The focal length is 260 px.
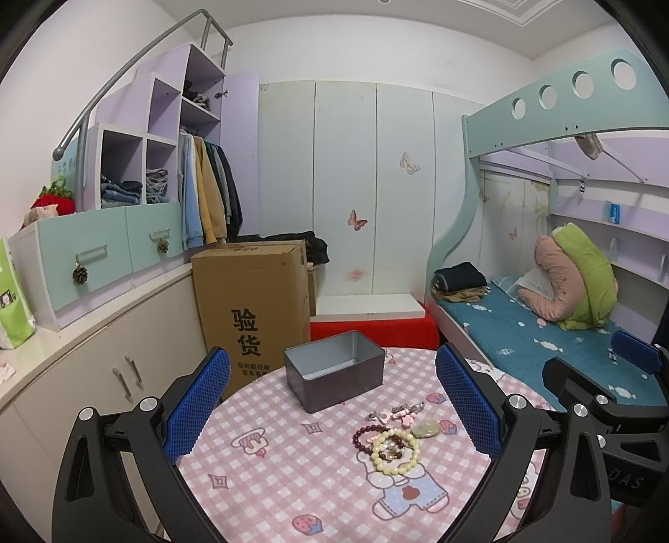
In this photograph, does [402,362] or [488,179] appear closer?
[402,362]

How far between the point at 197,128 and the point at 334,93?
930 mm

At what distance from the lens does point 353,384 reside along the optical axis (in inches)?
15.02

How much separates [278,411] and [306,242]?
3.555ft

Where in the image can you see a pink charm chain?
(396,412)

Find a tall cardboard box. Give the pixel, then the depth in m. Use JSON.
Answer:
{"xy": [253, 309], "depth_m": 0.998}

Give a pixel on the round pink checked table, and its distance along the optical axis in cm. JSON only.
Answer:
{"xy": [268, 468], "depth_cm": 25.2}

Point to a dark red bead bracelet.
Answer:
[365,433]

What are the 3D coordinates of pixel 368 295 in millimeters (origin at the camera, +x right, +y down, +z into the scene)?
(256, 118, 1737)

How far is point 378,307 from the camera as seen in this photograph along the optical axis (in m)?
1.533

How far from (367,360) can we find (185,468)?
0.314 meters

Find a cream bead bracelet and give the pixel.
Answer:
[395,450]

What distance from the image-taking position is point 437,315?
1.535 m

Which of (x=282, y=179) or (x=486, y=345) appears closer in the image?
(x=486, y=345)

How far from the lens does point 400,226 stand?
1625 millimetres

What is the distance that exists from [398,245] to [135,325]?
1520mm

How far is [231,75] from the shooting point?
4.033 feet

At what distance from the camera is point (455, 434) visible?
28.6 centimetres

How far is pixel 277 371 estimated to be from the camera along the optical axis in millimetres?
458

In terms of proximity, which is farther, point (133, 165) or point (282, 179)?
point (282, 179)

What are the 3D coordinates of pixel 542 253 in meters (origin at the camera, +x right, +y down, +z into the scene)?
(1.355, -0.161, 1.239)

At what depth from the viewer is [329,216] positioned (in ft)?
5.287

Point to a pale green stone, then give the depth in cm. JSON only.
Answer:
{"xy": [427, 429], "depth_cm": 29.6}
